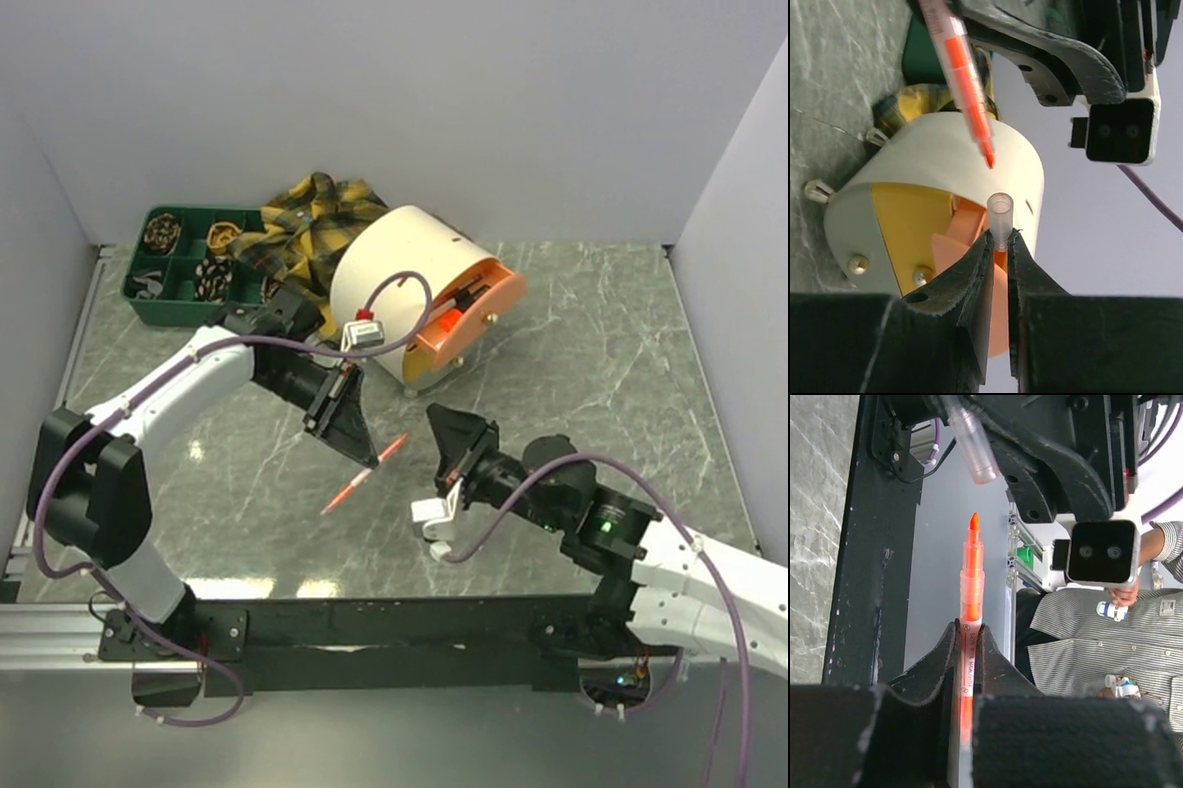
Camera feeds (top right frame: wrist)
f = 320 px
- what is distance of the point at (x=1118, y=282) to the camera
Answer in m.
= 0.64
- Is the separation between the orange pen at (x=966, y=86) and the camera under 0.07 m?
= No.
